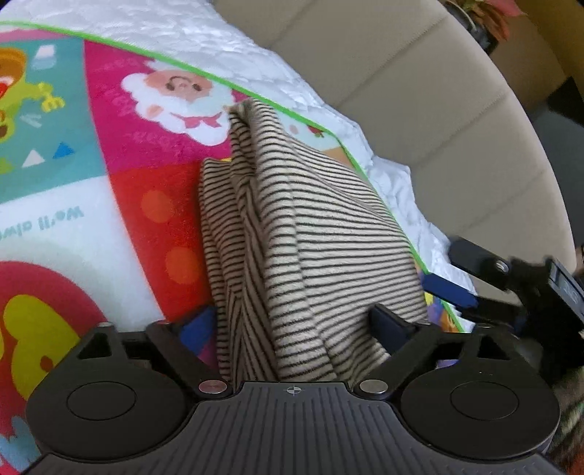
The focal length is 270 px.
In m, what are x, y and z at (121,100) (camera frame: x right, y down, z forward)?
(-0.138, -0.113, 0.166)

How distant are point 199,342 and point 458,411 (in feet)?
0.33

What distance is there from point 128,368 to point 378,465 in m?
0.07

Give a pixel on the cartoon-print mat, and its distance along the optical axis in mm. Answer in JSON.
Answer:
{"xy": [110, 146], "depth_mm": 145}

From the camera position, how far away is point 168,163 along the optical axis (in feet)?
0.57

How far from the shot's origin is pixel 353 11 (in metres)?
0.37

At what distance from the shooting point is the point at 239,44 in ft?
1.24

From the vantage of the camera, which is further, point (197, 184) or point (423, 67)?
point (423, 67)

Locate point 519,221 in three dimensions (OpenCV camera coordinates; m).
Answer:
(0.512, -0.044, 0.457)

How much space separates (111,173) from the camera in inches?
5.47

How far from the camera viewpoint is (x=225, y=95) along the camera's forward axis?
0.840ft

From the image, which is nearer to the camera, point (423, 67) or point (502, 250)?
point (423, 67)

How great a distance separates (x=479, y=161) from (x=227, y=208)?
522 millimetres

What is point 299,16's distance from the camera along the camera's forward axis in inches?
15.74

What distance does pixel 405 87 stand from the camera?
42.0 cm

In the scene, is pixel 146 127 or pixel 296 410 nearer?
pixel 296 410

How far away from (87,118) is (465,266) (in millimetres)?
273

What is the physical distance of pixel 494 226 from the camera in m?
0.49
